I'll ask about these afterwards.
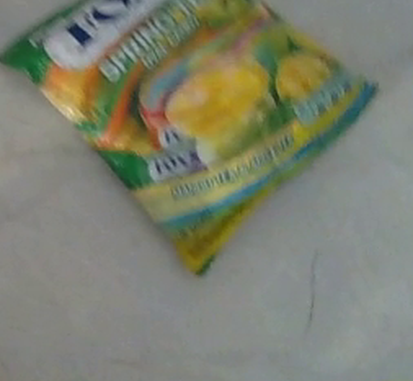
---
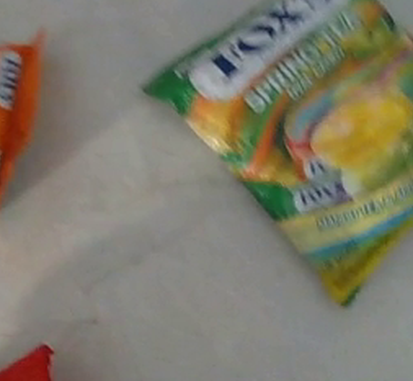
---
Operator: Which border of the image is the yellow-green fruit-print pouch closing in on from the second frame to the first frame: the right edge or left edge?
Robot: Left edge.
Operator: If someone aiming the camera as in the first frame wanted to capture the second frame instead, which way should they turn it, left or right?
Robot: Left.
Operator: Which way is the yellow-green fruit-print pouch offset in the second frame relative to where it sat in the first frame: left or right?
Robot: Right.
